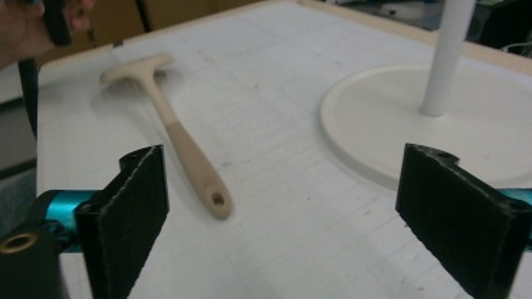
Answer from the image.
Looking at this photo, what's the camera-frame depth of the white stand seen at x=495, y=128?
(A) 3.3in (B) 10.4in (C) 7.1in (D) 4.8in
(B) 10.4in
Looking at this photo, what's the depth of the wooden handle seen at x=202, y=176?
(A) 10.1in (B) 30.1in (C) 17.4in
(A) 10.1in
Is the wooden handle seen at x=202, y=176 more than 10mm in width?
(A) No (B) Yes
(B) Yes
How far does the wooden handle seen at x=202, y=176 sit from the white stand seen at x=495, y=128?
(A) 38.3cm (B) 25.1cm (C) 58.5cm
(B) 25.1cm
